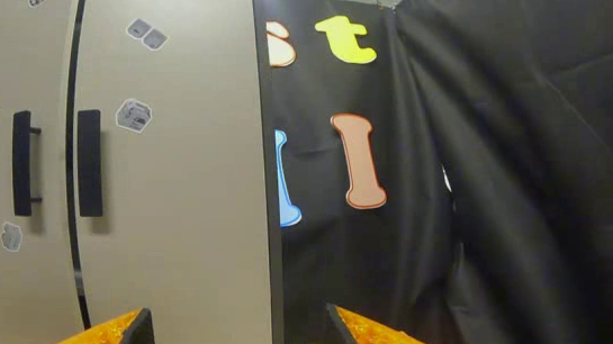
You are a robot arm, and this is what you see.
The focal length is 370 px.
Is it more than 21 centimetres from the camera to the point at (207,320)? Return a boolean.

True

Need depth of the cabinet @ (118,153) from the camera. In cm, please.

~41.4 centimetres.

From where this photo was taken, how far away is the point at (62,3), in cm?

~41.5 centimetres.

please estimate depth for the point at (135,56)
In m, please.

~0.431 metres.

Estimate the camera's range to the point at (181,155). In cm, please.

~43.9 centimetres.

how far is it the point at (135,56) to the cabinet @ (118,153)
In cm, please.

~15.8 centimetres.

